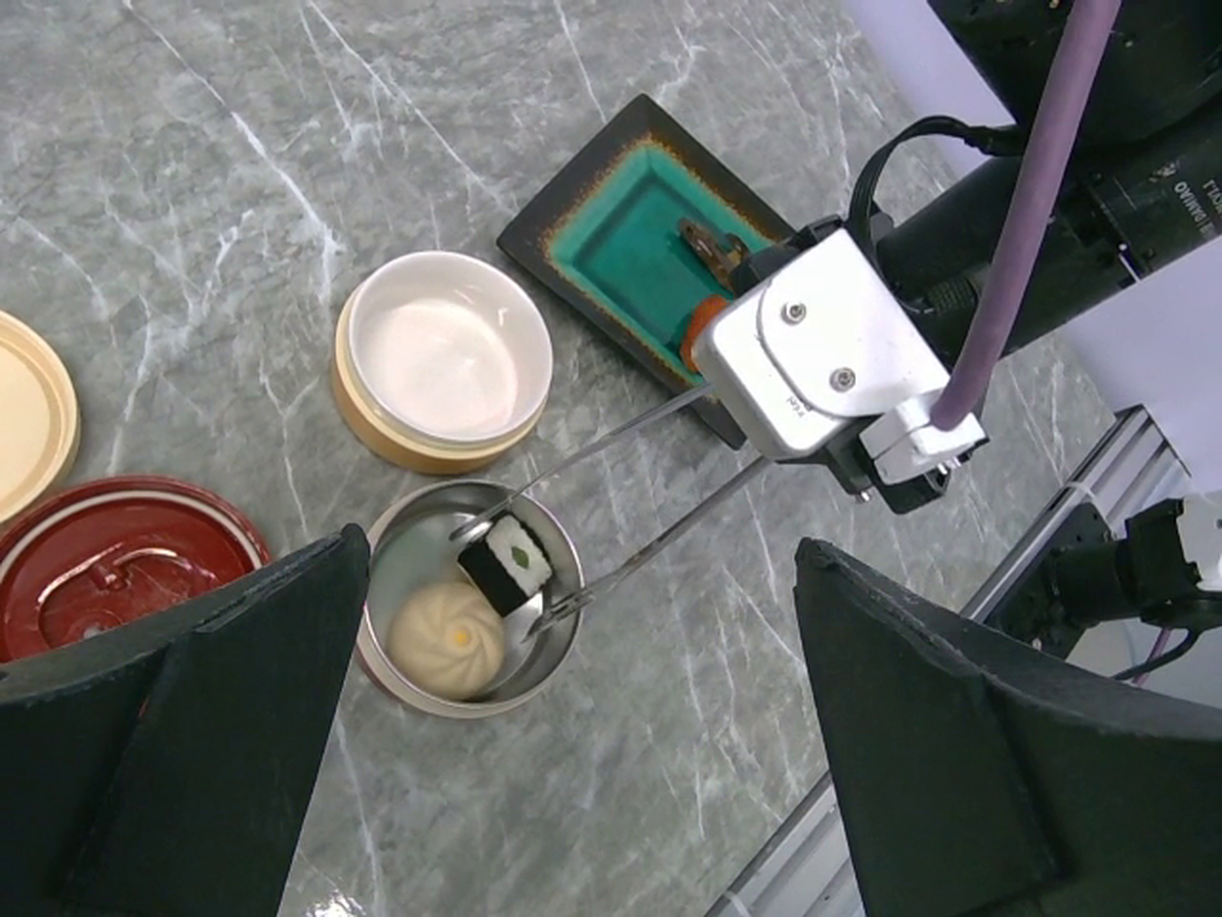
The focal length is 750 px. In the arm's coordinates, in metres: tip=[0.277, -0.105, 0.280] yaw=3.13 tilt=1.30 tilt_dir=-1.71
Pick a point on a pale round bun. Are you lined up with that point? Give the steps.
Pale round bun: at (447, 635)
Where the gripper would land if it went straight down: (384, 669)
Gap right in the picture: about 0.027 m
Gap up in the picture: about 0.017 m
Picture right, in the arm's axes = (cos(yaw), sin(yaw)) = (cos(3.13), sin(3.13)) = (-1.000, 0.012)
Picture up, in the arm's axes = (-sin(yaw), cos(yaw)) = (-0.012, -1.000)
Move = gap right * picture right + gap up * picture up = 0.027 * (-1.000, 0.012) + 0.017 * (-0.012, -1.000) = (-0.027, -0.017) m
Goal = tip + move = (0.277, -0.105) + (-0.027, -0.017) = (0.250, -0.122) m
Length of the move = sqrt((-0.027)^2 + (-0.017)^2) = 0.032 m
Lined up (within 0.02 m)? 0.032 >= 0.02, so no
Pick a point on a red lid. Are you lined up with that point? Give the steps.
Red lid: at (117, 549)
Where the gripper would land if it went straight down: (384, 669)
Gap right in the picture: about -0.121 m
Gap up in the picture: about 0.049 m
Picture right, in the arm's axes = (cos(yaw), sin(yaw)) = (cos(3.13), sin(3.13)) = (-1.000, 0.012)
Picture up, in the arm's axes = (-sin(yaw), cos(yaw)) = (-0.012, -1.000)
Move = gap right * picture right + gap up * picture up = -0.121 * (-1.000, 0.012) + 0.049 * (-0.012, -1.000) = (0.120, -0.050) m
Goal = tip + move = (0.277, -0.105) + (0.120, -0.050) = (0.397, -0.155) m
Length of the move = sqrt(0.120^2 + (-0.050)^2) = 0.130 m
Lined up (within 0.02 m)? 0.130 >= 0.02, so no
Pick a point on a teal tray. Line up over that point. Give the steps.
Teal tray: at (596, 234)
Where the gripper would land if it went straight down: (384, 669)
Gap right in the picture: about 0.109 m
Gap up in the picture: about 0.299 m
Picture right, in the arm's axes = (cos(yaw), sin(yaw)) = (cos(3.13), sin(3.13)) = (-1.000, 0.012)
Picture up, in the arm's axes = (-sin(yaw), cos(yaw)) = (-0.012, -1.000)
Move = gap right * picture right + gap up * picture up = 0.109 * (-1.000, 0.012) + 0.299 * (-0.012, -1.000) = (-0.113, -0.298) m
Goal = tip + move = (0.277, -0.105) + (-0.113, -0.298) = (0.164, -0.403) m
Length of the move = sqrt((-0.113)^2 + (-0.298)^2) = 0.319 m
Lined up before moving (within 0.02 m)? 0.319 >= 0.02, so no
